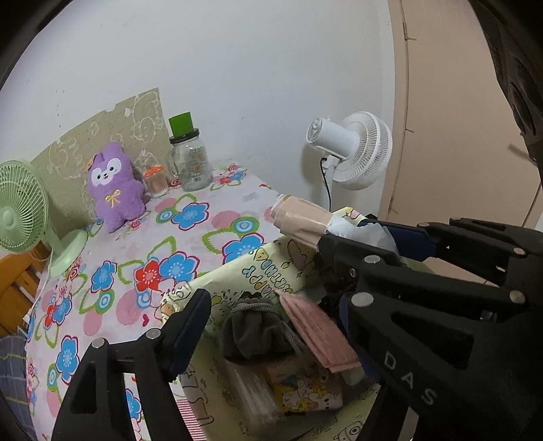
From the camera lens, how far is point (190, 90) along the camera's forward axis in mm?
436

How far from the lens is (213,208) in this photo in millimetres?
407

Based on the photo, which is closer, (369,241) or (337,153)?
(369,241)

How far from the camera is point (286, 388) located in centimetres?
14.1

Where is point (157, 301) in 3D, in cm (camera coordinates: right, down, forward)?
(-16.6, 9.1, 25.4)

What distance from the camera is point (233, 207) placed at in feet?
1.313

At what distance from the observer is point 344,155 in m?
0.626

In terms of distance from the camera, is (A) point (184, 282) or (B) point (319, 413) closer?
(B) point (319, 413)

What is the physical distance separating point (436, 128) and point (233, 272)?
1061 millimetres

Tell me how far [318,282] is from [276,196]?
237 mm

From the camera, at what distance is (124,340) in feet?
0.673

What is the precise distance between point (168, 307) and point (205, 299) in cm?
5.8

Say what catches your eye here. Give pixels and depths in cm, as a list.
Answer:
- yellow storage bin (271, 267): 17.8 cm
- pink pack (319, 336): 13.9 cm

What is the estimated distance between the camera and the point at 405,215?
1069 millimetres

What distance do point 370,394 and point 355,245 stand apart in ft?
0.445

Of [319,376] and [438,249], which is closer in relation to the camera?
[438,249]

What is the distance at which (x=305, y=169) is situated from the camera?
0.810m

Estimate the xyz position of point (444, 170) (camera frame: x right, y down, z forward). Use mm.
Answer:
(802, -314, 705)
